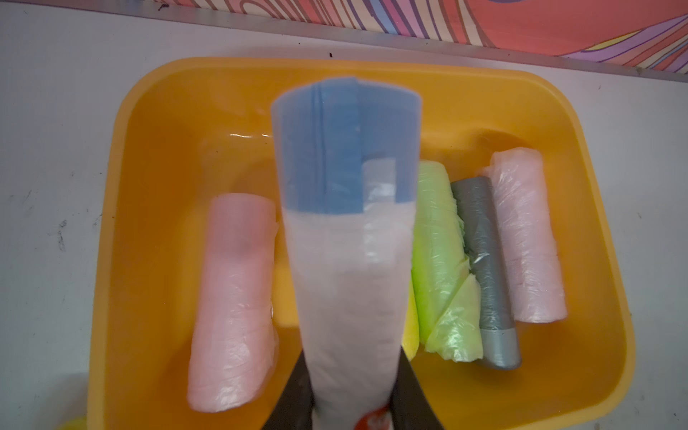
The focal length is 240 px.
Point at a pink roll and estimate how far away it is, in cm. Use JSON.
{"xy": [233, 344], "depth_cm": 16.4}
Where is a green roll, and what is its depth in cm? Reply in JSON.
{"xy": [445, 285], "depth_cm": 18.0}
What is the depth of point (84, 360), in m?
0.185
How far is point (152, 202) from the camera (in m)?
0.168
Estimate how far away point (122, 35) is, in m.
0.235
